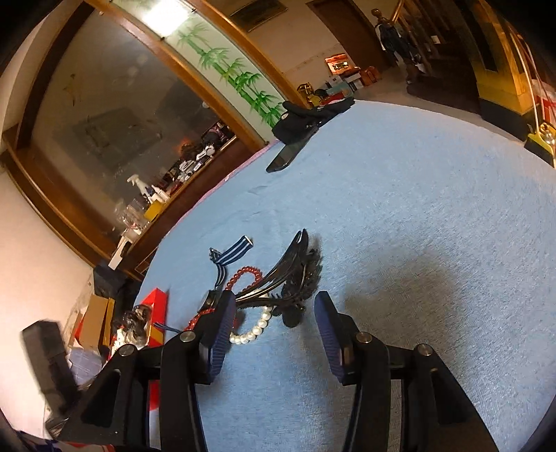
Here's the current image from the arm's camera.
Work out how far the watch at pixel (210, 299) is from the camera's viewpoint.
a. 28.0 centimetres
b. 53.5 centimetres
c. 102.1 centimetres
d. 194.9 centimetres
a.
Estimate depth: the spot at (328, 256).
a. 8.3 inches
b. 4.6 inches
a.
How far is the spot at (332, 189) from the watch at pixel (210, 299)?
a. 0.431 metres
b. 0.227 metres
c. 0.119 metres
b.
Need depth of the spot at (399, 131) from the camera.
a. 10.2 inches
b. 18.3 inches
a.
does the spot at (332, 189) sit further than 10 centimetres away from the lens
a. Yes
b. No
a.
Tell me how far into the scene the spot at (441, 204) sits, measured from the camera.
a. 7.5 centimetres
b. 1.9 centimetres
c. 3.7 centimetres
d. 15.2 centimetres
d.
